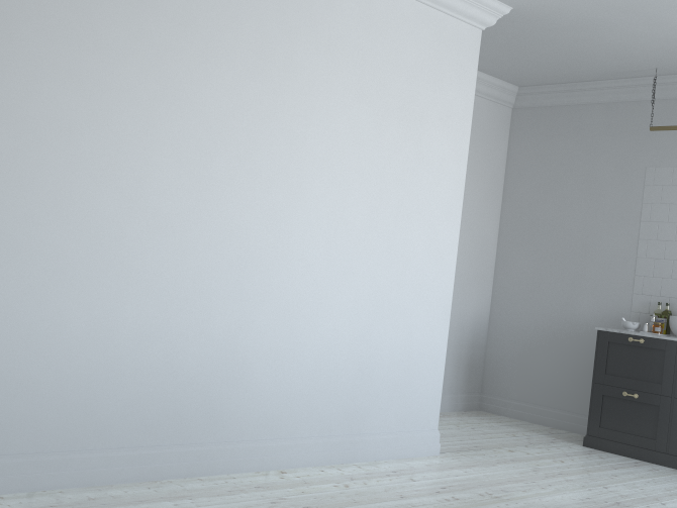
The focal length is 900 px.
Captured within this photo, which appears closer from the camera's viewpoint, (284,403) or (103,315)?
(103,315)

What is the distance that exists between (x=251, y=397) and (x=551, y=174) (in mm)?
4901

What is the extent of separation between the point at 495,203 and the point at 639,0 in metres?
3.34

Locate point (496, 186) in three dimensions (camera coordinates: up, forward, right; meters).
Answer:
(0.70, 9.40, 1.62)

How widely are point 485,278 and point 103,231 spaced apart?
5552 millimetres

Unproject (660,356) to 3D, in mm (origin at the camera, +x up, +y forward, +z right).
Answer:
(-833, 7578, 2623)

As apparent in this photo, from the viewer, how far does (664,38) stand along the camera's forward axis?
282 inches

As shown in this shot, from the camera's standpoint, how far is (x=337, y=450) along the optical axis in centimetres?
589

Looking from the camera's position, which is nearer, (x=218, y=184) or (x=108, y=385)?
(x=108, y=385)

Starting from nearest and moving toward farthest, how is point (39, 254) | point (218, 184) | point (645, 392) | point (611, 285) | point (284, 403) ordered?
point (39, 254) → point (218, 184) → point (284, 403) → point (645, 392) → point (611, 285)

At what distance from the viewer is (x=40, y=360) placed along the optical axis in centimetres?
432

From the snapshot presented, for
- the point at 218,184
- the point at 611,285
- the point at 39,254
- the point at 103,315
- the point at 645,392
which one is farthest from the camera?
the point at 611,285

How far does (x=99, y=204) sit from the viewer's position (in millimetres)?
4499

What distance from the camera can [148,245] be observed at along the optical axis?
473 centimetres

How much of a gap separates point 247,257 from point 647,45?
409 cm

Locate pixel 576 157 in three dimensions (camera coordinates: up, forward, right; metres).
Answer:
(0.95, 8.95, 2.31)

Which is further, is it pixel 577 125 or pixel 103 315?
pixel 577 125

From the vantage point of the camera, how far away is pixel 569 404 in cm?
876

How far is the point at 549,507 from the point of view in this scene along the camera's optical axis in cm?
547

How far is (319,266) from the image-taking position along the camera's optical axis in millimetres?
5678

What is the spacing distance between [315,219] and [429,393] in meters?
1.75

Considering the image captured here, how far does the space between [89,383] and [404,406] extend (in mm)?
2573

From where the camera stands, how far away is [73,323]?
4438 mm
